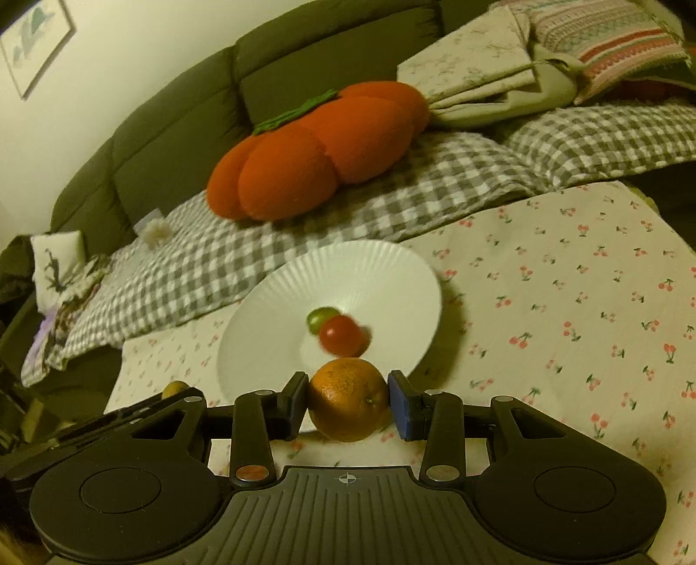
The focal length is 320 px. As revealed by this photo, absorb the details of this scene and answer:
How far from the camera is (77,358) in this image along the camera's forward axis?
1.911 feet

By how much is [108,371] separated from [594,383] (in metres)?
0.84

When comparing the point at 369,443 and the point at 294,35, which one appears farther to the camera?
the point at 294,35

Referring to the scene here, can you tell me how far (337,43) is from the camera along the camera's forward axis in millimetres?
645

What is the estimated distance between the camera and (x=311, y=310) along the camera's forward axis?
336 mm

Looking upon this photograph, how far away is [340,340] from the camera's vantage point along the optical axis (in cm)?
27.1

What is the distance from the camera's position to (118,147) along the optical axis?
874mm

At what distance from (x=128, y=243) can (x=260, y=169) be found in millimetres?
948

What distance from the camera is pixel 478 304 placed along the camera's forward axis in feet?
0.88

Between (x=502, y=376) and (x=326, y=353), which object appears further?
(x=326, y=353)

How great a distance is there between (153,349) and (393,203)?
1.396 ft

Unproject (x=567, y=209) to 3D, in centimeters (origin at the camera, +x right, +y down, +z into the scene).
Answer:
(23.4, -9.7, 28.1)

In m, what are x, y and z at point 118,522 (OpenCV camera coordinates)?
(-0.039, 0.038, 0.034)

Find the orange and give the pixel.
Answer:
(348,404)

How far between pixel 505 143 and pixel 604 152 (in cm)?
19.0

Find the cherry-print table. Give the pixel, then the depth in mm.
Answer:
[566, 304], 226 mm

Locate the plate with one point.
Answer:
(270, 322)

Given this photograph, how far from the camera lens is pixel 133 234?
0.99 m

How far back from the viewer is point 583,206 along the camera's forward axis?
273mm

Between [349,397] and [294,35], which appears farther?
[294,35]
